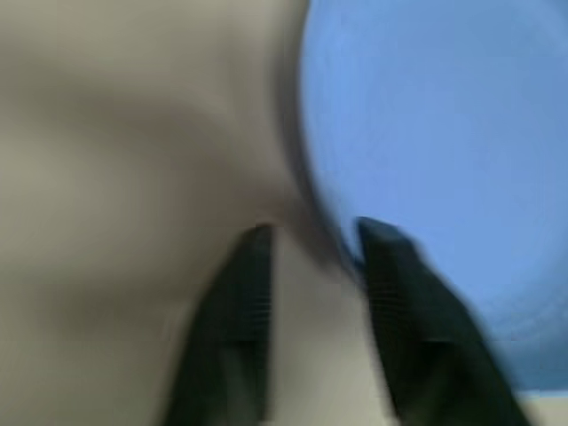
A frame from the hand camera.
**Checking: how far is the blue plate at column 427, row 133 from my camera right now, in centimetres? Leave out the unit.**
12.9

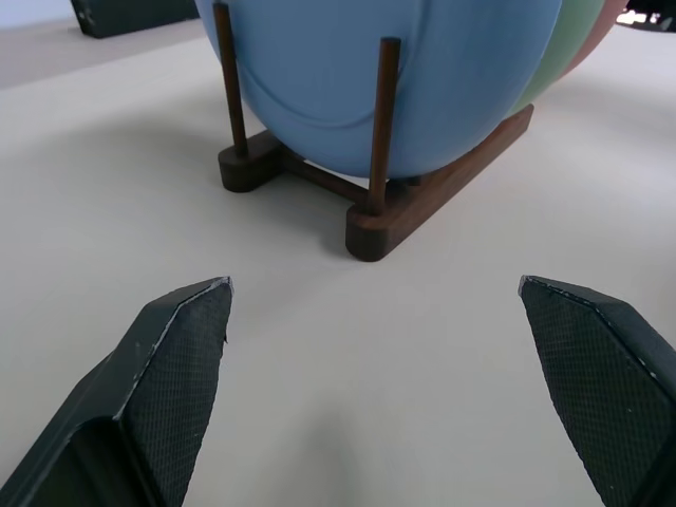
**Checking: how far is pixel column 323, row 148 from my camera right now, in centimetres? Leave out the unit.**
18.8

